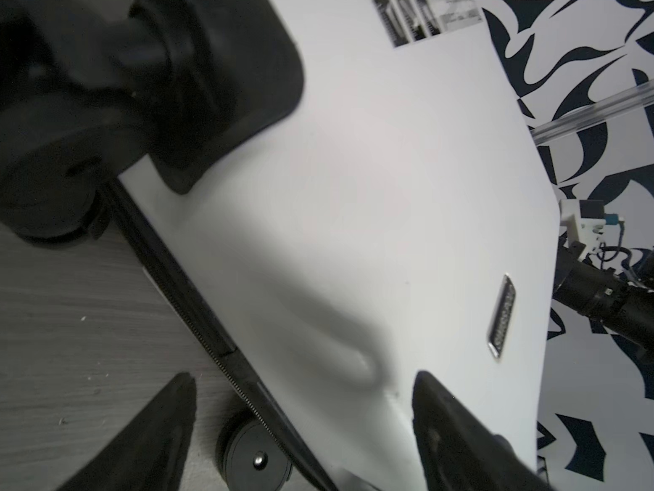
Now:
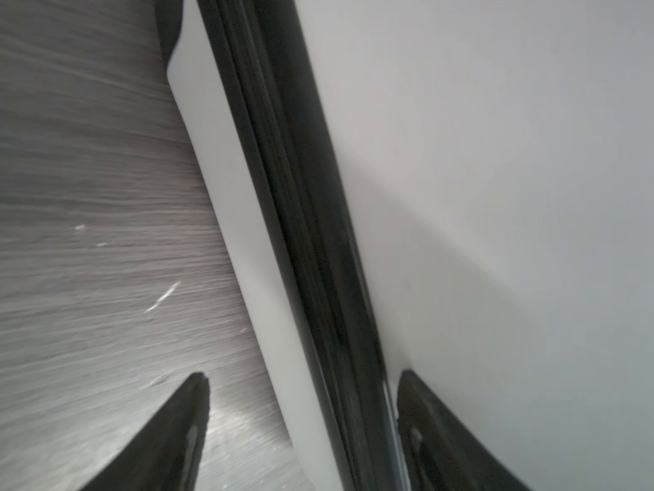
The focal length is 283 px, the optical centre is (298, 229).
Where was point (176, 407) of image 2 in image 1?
on the gripper
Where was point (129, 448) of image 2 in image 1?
on the gripper
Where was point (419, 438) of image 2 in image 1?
on the gripper
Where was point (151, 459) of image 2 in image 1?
on the gripper
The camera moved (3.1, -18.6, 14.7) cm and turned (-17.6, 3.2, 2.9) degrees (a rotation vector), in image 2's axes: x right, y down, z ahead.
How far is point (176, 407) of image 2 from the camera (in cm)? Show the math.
In image 1: it moves with the camera, so can't triangulate
Depth by eye ≈ 7.9 cm
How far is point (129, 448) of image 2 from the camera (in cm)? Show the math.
In image 1: it moves with the camera, so can't triangulate
Depth by eye ≈ 6.7 cm
